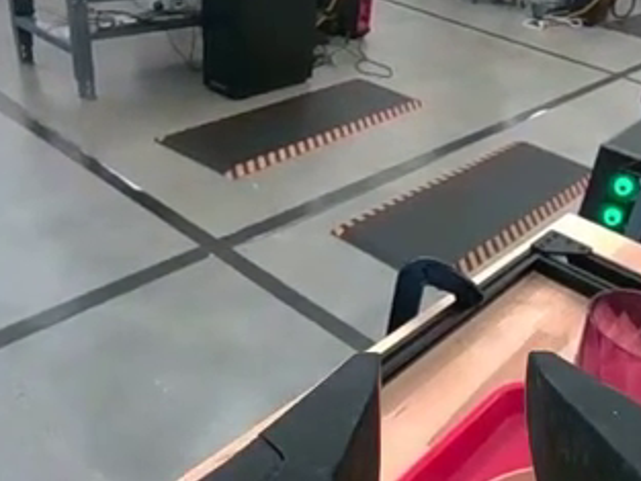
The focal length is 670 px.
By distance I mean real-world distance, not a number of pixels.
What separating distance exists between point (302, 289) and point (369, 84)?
2.036 metres

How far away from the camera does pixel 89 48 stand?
3246 millimetres

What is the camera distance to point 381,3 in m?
5.509

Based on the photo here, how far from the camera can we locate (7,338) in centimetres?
185.9

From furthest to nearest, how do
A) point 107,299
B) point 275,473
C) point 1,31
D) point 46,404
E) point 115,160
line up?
point 1,31 → point 115,160 → point 107,299 → point 46,404 → point 275,473

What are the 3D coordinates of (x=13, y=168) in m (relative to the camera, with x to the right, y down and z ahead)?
(-1.141, -0.265, 2.653)

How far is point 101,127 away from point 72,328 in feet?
4.465

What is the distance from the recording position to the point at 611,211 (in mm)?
2056

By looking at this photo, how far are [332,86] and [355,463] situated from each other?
3.798 metres

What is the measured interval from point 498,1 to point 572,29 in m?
0.813

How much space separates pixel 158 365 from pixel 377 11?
4.149 m

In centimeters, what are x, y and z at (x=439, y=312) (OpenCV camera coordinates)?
(12.7, 7.6, 69.5)

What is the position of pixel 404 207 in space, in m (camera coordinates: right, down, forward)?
(0.341, -0.130, 2.641)

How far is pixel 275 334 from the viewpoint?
6.355ft

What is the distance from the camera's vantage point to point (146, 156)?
9.323 feet

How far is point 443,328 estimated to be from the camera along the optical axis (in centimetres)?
67.9

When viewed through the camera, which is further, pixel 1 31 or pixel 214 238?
pixel 1 31

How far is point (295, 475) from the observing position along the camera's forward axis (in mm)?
65

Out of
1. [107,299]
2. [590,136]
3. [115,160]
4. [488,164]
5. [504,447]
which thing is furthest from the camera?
[590,136]

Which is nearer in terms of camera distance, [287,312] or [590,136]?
[287,312]

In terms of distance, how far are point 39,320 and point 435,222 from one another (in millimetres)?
1404

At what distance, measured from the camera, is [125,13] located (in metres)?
3.615

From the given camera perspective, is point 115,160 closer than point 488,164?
Yes
